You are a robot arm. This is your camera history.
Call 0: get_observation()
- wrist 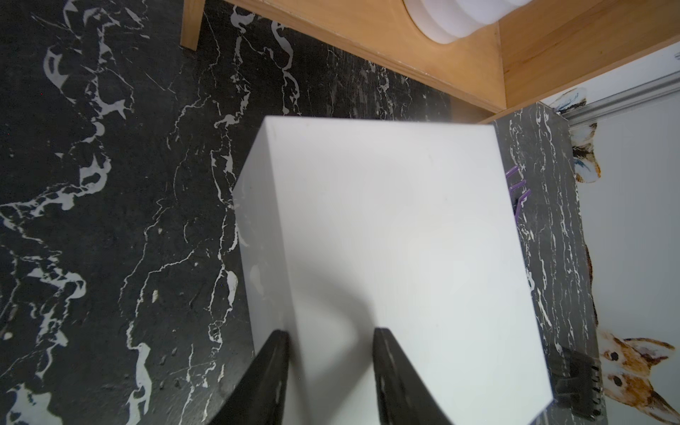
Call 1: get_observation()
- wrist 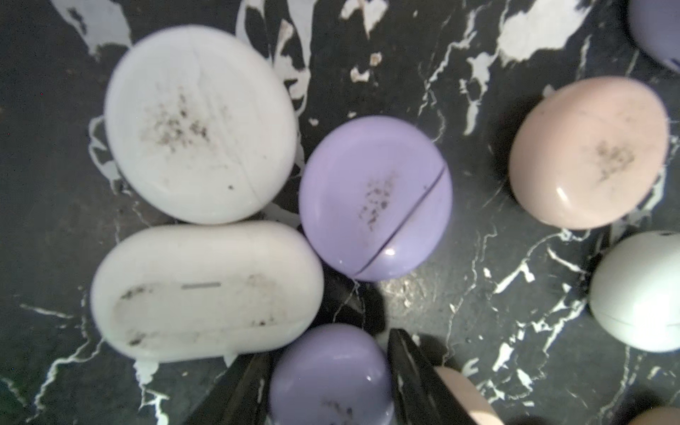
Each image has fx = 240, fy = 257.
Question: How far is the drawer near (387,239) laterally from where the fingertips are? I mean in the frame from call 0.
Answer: Roughly 2.5 cm to the right for the drawer near (387,239).

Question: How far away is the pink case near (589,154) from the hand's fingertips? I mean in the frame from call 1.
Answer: Something like 10.4 cm.

